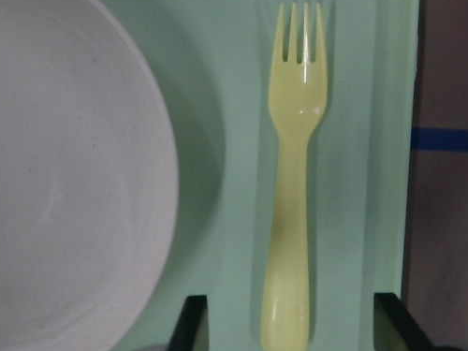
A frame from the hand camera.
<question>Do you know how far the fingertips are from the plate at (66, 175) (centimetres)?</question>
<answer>The fingertips are 12.0 cm from the plate at (66, 175).</answer>
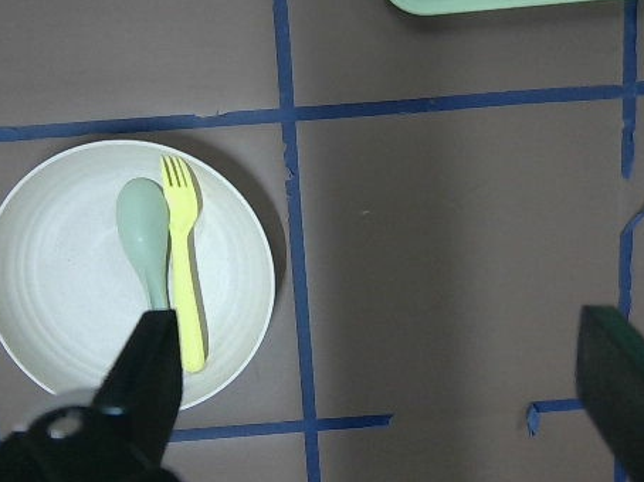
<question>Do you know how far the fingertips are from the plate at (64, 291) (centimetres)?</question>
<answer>The fingertips are 38.0 cm from the plate at (64, 291).</answer>
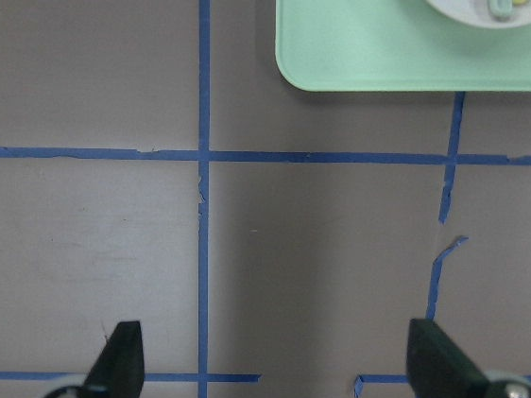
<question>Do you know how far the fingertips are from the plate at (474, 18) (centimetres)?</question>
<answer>The fingertips are 37.1 cm from the plate at (474, 18).</answer>
